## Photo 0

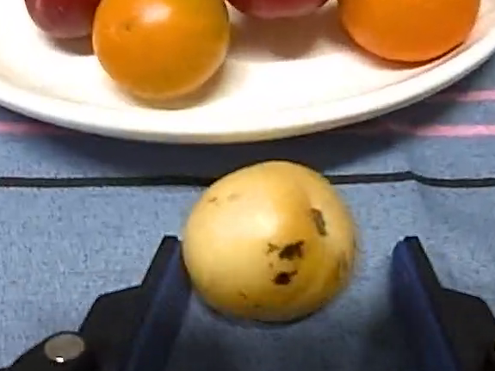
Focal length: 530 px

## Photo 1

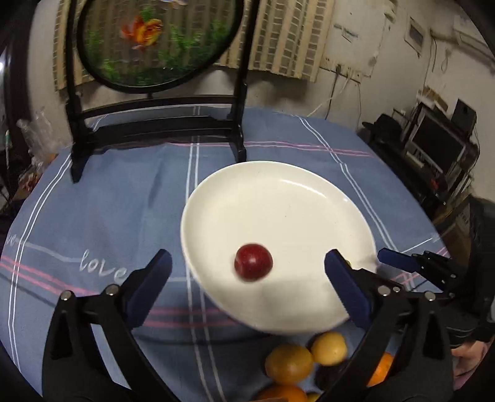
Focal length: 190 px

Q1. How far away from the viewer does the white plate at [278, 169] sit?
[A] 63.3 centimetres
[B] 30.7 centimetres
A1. [B] 30.7 centimetres

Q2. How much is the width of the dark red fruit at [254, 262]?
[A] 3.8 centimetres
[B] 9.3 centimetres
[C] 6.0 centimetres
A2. [A] 3.8 centimetres

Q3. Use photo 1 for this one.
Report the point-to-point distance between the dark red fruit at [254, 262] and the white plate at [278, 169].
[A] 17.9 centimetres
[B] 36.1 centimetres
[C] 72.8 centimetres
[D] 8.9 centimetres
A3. [A] 17.9 centimetres

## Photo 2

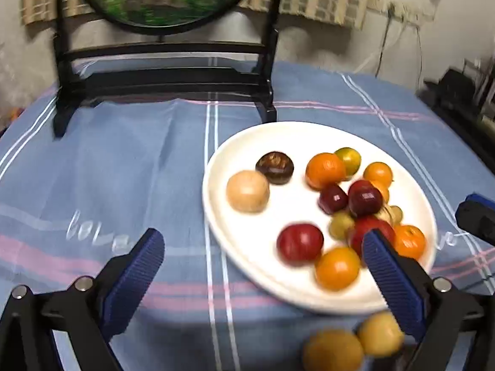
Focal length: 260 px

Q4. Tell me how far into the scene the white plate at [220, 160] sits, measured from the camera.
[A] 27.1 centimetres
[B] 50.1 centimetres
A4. [A] 27.1 centimetres

